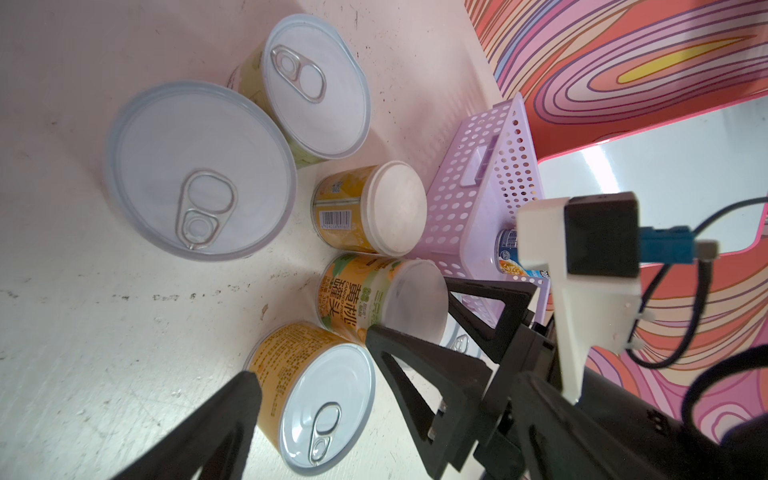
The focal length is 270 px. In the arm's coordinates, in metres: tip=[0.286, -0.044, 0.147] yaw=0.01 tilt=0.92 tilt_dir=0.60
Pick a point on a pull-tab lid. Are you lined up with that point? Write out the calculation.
Pull-tab lid: at (201, 169)
Spot straight below the gripper: (240, 313)
Gap right in the picture ≈ -0.036 m
Gap up in the picture ≈ 0.078 m
Picture right, in the arm's axes = (cos(yaw), sin(yaw)) = (cos(0.01), sin(0.01)) = (1.000, 0.010)
Picture up, in the arm's axes = (-sin(yaw), cos(yaw)) = (-0.010, 1.000)
Move = gap right × picture right + gap up × picture up = -0.036 × (1.000, 0.010) + 0.078 × (-0.010, 1.000) = (-0.037, 0.078) m
Goal = tip + move = (0.286, -0.044) + (-0.037, 0.078) = (0.249, 0.034) m
Distance to move = √((-0.037)² + 0.078²) = 0.086 m
Lined up (within 0.02 m)? 0.086 ≥ 0.02, so no
